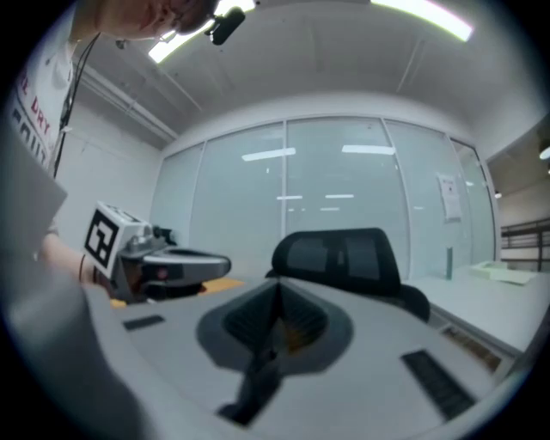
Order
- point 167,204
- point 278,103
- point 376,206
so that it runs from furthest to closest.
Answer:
point 167,204
point 278,103
point 376,206

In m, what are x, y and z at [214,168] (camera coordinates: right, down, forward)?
(-0.716, -0.550, 1.327)

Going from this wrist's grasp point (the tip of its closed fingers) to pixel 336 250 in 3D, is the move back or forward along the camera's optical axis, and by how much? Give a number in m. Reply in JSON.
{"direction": "forward", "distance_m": 0.243}

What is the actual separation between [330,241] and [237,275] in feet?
3.19

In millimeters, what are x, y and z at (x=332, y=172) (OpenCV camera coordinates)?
(463, -379, 1028)

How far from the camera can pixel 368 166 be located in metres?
0.96

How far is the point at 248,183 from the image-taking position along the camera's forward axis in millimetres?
1184

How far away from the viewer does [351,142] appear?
1025 mm

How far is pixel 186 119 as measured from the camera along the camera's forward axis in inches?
70.02

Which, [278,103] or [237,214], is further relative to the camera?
[278,103]

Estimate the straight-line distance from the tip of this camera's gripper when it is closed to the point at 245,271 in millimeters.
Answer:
1078

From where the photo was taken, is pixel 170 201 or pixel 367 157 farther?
pixel 170 201

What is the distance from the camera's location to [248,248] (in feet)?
3.55

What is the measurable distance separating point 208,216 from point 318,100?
179.6cm

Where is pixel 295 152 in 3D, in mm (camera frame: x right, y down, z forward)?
(162, -602, 1137)

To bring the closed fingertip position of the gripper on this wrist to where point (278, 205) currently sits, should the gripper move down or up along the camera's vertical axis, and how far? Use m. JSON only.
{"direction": "up", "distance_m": 0.145}

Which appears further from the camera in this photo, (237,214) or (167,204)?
(167,204)

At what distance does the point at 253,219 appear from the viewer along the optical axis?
111.3 centimetres

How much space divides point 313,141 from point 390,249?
1.21 m

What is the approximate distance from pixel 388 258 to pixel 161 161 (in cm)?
288.2

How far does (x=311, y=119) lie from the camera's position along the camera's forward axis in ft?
3.81

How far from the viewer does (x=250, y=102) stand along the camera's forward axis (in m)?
1.42

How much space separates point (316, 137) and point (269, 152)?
0.49 meters

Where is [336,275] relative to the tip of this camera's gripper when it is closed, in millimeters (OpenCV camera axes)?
(170, 110, 218)

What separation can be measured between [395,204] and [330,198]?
57.1cm

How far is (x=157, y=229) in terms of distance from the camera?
0.15 meters

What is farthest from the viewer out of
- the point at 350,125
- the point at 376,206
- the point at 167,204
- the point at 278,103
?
the point at 167,204
